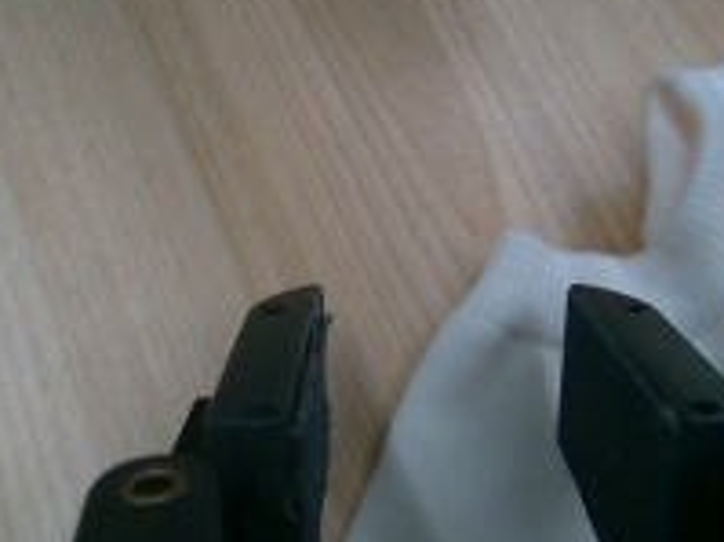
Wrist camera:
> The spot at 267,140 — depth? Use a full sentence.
Along the camera's viewing axis, the spot at 267,140 is 12.8 centimetres out.
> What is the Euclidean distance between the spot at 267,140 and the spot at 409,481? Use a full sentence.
The Euclidean distance from the spot at 267,140 to the spot at 409,481 measures 5.8 centimetres.
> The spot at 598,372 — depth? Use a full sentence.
The distance from the camera to the spot at 598,372 is 7.8 centimetres.
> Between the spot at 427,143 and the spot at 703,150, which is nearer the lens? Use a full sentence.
Of the spot at 703,150 and the spot at 427,143, the lower depth value goes to the spot at 703,150.
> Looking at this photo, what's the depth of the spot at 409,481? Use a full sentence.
Relative to the camera, the spot at 409,481 sits at a depth of 10.9 centimetres.
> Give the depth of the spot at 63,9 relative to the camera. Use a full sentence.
The spot at 63,9 lies at roughly 13.6 centimetres from the camera.
